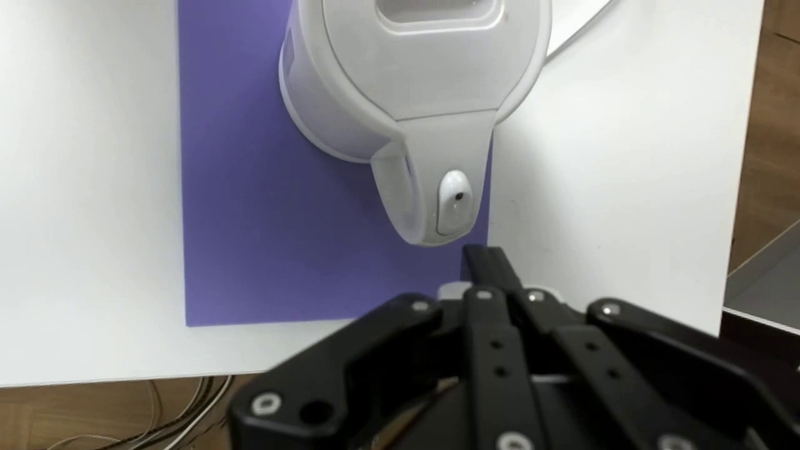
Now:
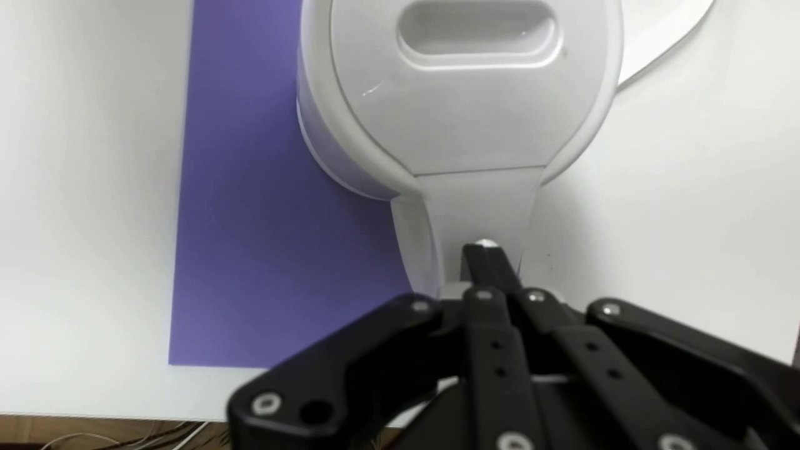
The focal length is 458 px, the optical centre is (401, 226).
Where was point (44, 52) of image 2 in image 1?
[45, 49]
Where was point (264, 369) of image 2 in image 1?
[271, 323]
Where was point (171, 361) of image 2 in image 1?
[189, 323]
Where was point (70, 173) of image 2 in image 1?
[80, 159]
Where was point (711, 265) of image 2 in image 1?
[653, 203]
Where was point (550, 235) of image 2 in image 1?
[513, 186]
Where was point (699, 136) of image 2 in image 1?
[634, 90]
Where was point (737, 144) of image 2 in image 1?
[667, 95]
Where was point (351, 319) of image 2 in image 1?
[345, 273]
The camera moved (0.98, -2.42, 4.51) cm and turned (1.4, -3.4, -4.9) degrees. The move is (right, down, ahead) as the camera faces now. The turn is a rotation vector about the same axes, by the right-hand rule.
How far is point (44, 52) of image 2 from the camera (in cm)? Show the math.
In image 1: (45, 49)
Lens distortion: small
With the camera's turn undone = (45, 49) rotated by (-1.4, 3.4, 4.9) degrees = (105, 42)
Disparity in x = 105 − 44 = 61 px
Pixels from centre = 105 − 401 = -296 px
Depth = (focal length × move right − pixels from centre × move ahead) / disparity = (458 × 0.98 − (-296) × 4.51) / 61 = (448.84 − (-1334.96)) / 61 = 1783.8 / 61 = 29.2 cm
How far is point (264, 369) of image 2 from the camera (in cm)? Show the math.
In image 1: (271, 323)
Lens distortion: small
With the camera's turn undone = (271, 323) rotated by (-1.4, 3.4, 4.9) degrees = (291, 323)
Disparity in y = 323 − 369 = -46 px
Pixels from centre = 323 − 226 = 97 px
Depth = (focal length × move down − pixels from centre × move ahead) / disparity = (458 × (-2.42) − 97 × 4.51) / (-46) = (-1108.36 − 437.47) / (-46) = -1545.83 / (-46) = 33.6 cm
